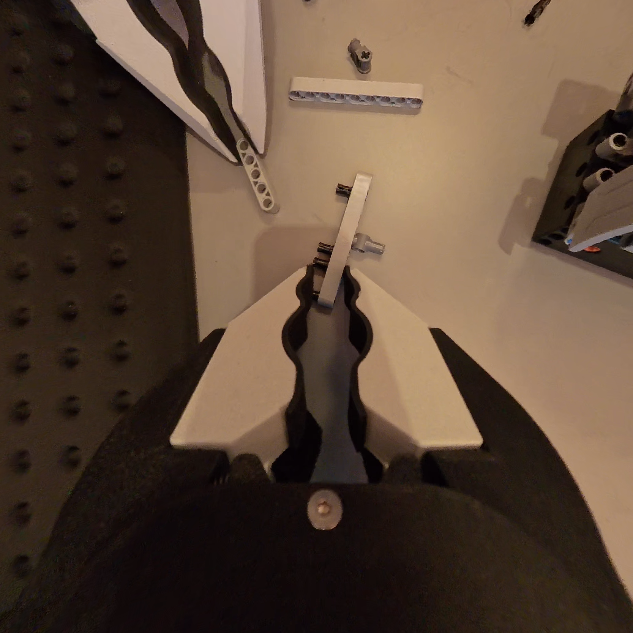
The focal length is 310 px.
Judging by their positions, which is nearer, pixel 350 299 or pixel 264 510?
pixel 264 510

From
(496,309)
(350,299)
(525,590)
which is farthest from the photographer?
(496,309)

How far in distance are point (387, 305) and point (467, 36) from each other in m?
0.168

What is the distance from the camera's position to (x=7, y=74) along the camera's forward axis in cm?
15.5

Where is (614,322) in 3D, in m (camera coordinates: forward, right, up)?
(0.141, 0.144, -0.002)

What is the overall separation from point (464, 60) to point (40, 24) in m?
0.222

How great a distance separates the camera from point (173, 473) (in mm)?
61

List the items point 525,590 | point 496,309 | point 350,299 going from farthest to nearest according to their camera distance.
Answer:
point 496,309 > point 350,299 > point 525,590

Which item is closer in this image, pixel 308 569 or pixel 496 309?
pixel 308 569

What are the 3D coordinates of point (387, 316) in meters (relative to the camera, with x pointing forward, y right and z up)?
(0.099, 0.024, 0.001)

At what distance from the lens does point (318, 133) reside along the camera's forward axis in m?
0.160

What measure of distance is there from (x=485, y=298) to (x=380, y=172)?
0.277 feet

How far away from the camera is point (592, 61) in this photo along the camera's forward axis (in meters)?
0.147

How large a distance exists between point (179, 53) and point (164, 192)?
0.059 m

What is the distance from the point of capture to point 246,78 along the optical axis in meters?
0.121

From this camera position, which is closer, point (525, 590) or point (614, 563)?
point (525, 590)

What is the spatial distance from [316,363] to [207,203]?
0.337 ft

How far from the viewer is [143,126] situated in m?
0.150

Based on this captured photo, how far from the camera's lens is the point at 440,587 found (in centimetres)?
4.3

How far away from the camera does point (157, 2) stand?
0.126 m

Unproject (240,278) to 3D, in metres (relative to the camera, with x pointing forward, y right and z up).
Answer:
(0.161, -0.039, 0.021)

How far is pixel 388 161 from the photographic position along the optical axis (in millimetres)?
156

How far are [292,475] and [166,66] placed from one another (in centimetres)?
18.4
